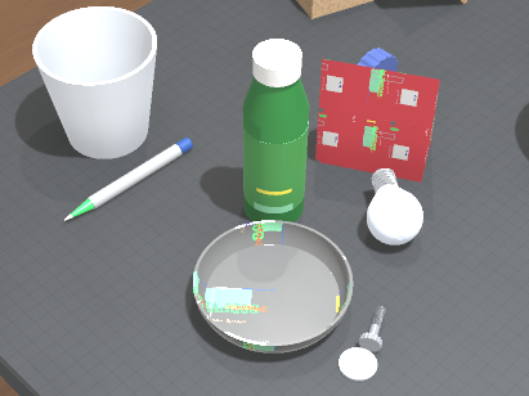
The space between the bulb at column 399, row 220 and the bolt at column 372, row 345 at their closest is 51 millimeters.
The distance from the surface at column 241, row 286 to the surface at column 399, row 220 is 113 millimeters.
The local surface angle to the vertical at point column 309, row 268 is 90 degrees.
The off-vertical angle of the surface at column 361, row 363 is 90 degrees.
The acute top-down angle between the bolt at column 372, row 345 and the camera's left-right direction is 72 degrees.
